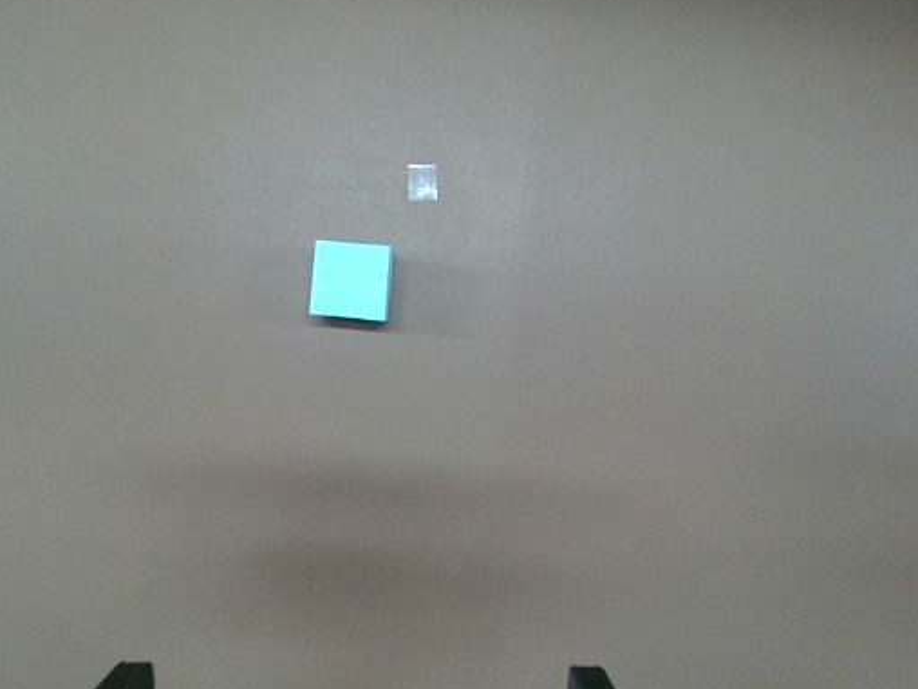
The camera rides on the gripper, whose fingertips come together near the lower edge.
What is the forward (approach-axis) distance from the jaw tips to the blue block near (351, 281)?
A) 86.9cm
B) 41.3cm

B

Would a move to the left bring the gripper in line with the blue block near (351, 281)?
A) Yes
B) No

A

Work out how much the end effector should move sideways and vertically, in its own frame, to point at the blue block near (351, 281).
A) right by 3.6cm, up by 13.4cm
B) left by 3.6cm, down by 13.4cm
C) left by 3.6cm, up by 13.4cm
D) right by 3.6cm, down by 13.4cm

C

